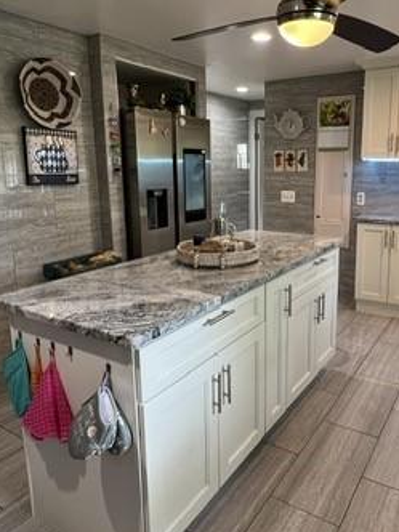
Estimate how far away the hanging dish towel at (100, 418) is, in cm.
130.7
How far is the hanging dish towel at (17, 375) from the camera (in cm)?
153.6
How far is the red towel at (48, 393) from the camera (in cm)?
146.3
